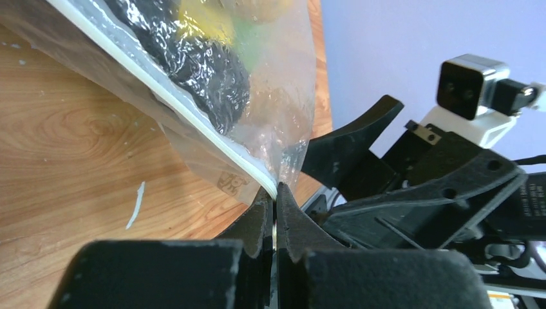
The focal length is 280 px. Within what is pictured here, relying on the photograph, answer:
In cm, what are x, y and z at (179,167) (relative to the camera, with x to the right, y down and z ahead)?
(-8.1, 0.9, 23.1)

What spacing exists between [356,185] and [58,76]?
0.744 ft

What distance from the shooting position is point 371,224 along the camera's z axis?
167 millimetres

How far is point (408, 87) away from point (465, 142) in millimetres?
507

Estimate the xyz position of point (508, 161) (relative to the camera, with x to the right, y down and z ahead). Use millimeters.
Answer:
(136, 2, 163)

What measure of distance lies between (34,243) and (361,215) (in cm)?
17.4

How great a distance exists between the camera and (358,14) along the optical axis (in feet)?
2.16

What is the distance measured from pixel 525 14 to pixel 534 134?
23.9 centimetres

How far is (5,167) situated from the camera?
131mm

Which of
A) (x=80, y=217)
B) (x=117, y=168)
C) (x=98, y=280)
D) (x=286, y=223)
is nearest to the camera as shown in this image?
(x=98, y=280)

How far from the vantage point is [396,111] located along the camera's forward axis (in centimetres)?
24.7

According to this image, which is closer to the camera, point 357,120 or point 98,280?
point 98,280

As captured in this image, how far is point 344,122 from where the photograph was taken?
2.377ft

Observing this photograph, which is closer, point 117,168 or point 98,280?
point 98,280

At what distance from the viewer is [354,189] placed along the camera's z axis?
250mm

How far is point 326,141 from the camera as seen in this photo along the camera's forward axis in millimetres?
232

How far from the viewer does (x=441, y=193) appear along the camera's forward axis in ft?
0.54
